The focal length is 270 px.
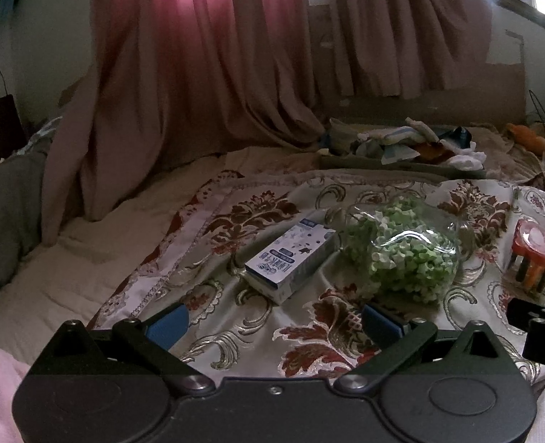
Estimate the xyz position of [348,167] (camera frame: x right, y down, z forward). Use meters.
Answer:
(0.149, -0.108, 0.507)

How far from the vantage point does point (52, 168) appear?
0.475 metres

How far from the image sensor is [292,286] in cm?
28.8

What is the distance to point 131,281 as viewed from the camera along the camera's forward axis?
1.057ft

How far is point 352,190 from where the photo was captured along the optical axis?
0.443 m

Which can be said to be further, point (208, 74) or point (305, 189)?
point (208, 74)

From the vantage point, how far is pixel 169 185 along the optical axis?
579 millimetres

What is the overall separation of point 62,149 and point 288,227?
0.573m

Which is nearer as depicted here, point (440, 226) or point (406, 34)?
point (440, 226)

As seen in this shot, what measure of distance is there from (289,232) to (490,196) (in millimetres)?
376

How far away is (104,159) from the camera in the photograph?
0.534 meters

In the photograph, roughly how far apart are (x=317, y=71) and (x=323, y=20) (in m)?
0.167

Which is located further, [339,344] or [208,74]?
[208,74]

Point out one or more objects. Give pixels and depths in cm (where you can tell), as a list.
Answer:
- grey garment [10,215]
- case [532,256]
- jar [401,254]: 24.6 cm

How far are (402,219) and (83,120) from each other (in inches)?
26.93

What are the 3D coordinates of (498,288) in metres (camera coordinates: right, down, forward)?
(0.280, 0.078, 0.237)

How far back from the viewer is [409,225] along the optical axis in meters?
0.269

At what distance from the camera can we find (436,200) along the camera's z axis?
1.259 ft
